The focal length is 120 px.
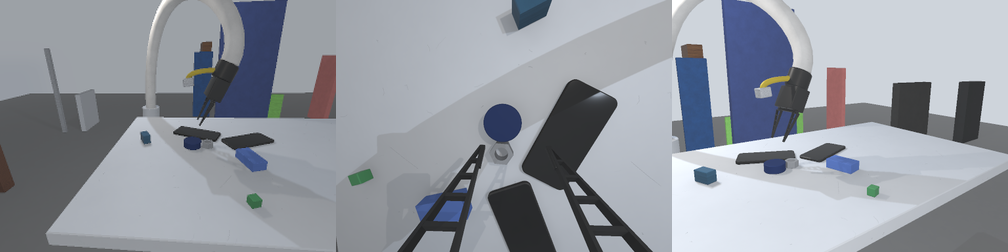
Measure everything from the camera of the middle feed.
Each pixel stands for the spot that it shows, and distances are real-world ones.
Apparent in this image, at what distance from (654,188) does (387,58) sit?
473 millimetres

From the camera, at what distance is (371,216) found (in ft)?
0.72

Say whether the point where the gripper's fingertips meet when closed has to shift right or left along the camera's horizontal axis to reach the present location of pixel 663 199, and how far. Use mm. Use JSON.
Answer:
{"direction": "right", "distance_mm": 242}

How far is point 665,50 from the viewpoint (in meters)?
0.16

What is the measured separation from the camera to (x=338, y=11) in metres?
0.18

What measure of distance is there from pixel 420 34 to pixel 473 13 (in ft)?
0.29

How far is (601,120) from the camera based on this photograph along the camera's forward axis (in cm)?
16.8

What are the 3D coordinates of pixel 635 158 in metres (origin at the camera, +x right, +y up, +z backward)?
(0.204, -0.050, -0.178)

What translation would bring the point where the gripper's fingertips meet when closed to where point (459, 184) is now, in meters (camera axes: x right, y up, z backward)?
(-0.089, -0.083, -0.089)

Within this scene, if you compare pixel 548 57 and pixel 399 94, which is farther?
pixel 399 94

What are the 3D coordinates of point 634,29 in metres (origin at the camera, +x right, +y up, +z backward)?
(0.181, 0.134, -0.159)

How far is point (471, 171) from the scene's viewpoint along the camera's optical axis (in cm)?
19.8

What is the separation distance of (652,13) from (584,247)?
0.37 m

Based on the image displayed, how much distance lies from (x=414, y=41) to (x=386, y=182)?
0.815 feet

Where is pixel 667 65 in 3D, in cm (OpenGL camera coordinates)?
(23.0, 8.5, -16.2)

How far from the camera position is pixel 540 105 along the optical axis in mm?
178

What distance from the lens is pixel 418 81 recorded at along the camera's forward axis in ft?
0.61

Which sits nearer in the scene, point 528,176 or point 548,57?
point 548,57

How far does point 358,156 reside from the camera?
0.21 m

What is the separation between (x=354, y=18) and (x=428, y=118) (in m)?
0.19

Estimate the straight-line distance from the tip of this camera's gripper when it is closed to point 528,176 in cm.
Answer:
10.6

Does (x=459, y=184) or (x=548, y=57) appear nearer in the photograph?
(x=548, y=57)

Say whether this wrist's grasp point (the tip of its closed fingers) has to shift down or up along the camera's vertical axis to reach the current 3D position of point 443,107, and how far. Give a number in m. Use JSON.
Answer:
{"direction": "up", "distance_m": 0.050}

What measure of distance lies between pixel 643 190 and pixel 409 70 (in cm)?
42.1

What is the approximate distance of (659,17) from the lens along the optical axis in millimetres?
156
